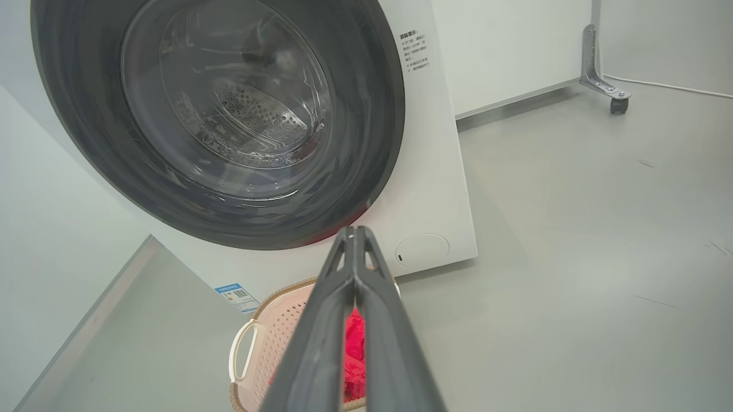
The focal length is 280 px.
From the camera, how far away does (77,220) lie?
0.96 meters

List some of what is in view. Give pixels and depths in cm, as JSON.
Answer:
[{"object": "basket", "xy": [275, 325], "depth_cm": 55.7}]

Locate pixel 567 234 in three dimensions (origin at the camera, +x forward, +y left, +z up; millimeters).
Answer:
(600, -429, -13)

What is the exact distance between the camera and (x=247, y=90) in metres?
0.43

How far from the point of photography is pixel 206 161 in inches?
19.22

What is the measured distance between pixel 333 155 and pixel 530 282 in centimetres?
44.9

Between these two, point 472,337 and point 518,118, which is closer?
point 472,337

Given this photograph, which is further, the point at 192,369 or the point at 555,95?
the point at 555,95

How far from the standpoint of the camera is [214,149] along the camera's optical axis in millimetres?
485

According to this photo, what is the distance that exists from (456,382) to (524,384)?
0.10 metres

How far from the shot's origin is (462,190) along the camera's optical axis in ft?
1.65

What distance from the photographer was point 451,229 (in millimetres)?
557

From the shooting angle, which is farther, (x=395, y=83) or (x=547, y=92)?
(x=547, y=92)

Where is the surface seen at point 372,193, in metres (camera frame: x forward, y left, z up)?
(0.471, -0.009, 0.058)

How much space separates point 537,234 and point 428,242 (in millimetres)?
262

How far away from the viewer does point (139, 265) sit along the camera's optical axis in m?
1.17

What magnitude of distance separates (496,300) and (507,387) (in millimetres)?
164

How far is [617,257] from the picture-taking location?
0.52 meters
